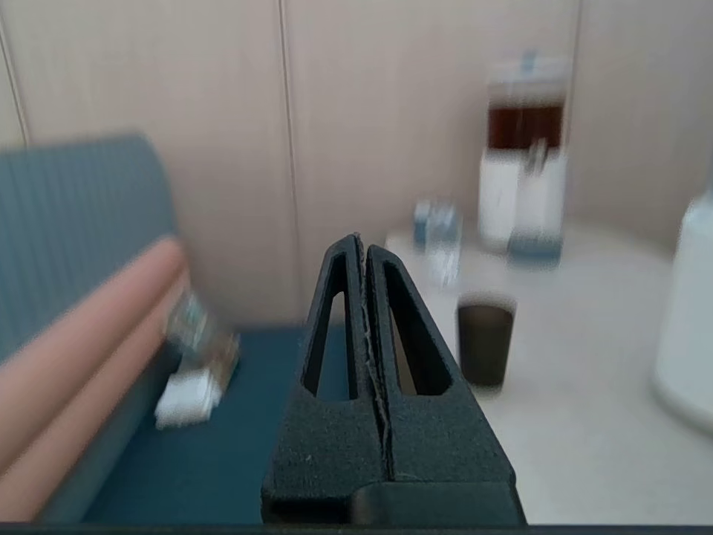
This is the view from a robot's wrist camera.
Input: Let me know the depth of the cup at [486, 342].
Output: Roughly 0.65 meters.
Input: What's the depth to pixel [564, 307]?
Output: It's roughly 0.96 meters from the lens.
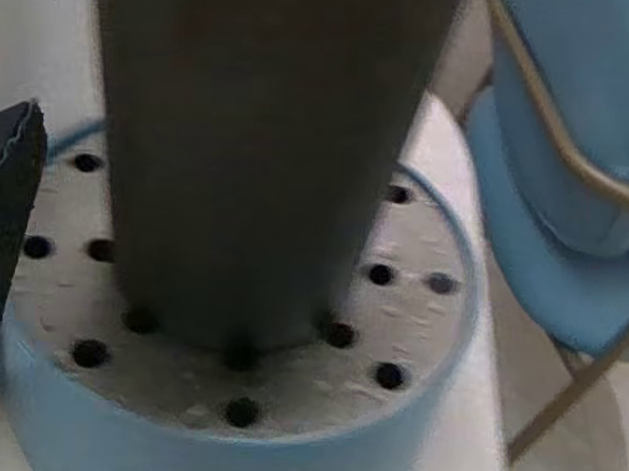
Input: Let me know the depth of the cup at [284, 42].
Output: Roughly 0.13 meters.
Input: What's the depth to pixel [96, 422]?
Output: It's roughly 0.17 meters from the lens.
